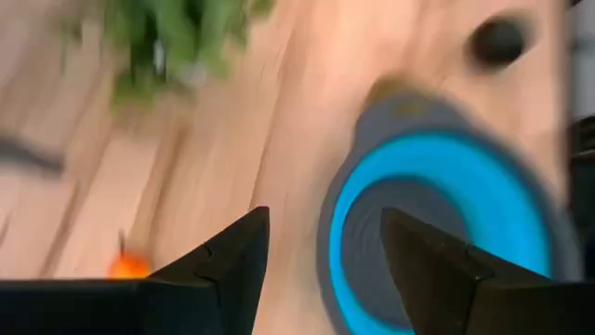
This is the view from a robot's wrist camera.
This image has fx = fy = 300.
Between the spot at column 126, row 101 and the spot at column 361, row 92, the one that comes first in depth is the spot at column 126, row 101.
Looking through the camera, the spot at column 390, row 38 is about 31.8 centimetres away.
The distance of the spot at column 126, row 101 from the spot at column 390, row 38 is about 26.6 centimetres.
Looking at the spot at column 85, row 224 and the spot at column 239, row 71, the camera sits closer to the spot at column 85, row 224.
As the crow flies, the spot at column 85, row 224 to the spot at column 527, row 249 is 35.8 centimetres.
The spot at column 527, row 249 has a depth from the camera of 24.1 centimetres.
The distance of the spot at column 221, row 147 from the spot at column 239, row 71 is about 7.6 centimetres.
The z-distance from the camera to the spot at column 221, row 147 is 27.0 centimetres.
